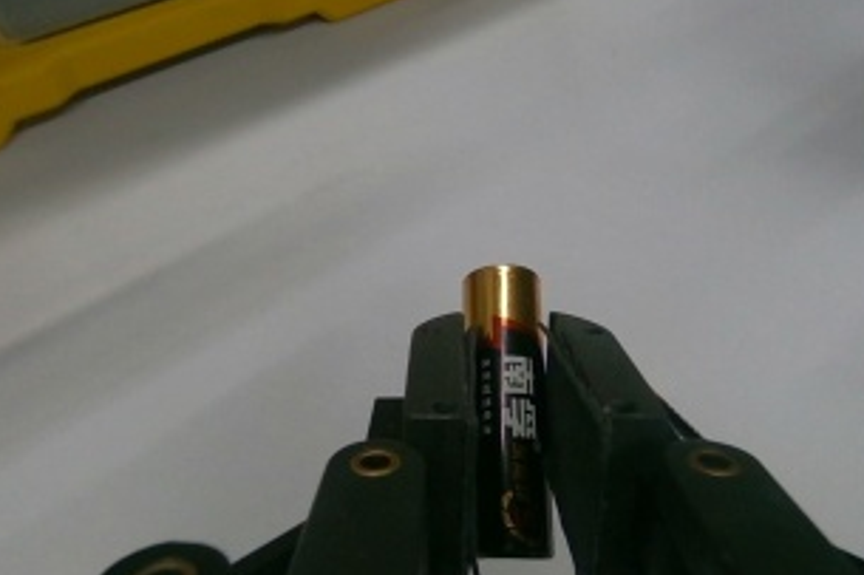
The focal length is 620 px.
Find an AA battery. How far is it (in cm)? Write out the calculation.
Pixel: (502, 293)
Edges: (500, 266), (515, 555)
Span in pixels = √((515 - 500)² + (555 - 266)²) = 289 px
True span ≈ 4.3 cm
Distance = focal length × true span / span in pixels = 620 × 4.3 / 289 = 9.2 cm
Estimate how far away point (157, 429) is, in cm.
16.8
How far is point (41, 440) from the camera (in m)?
0.164
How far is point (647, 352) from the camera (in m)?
0.193
